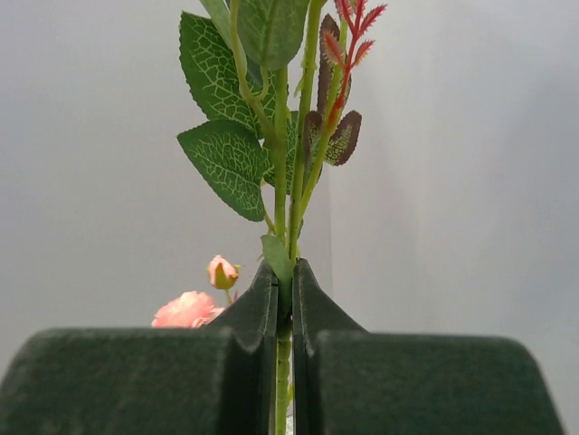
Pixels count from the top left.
Operator: Of the spot at pixel 533,217 and the spot at pixel 44,280, which lies nearer to the camera? Tell me briefly.
Robot: The closer one is the spot at pixel 533,217.
Operator: Of the spot at pixel 271,113 and the spot at pixel 525,332, which lies nearer to the camera? Tell me briefly.
Robot: The closer one is the spot at pixel 271,113.
Operator: Of the spot at pixel 469,272 and the spot at pixel 423,381, which lies nearer to the camera? Tell me briefly.
Robot: The closer one is the spot at pixel 423,381.
Operator: Is it more than 0.3m from the camera to the spot at pixel 235,254? Answer yes or no.
Robot: Yes.
Operator: Give the 3D distance separating the spot at pixel 525,332 and the spot at pixel 469,272. Round it. Tell me briefly.
Robot: That's roughly 0.08m.
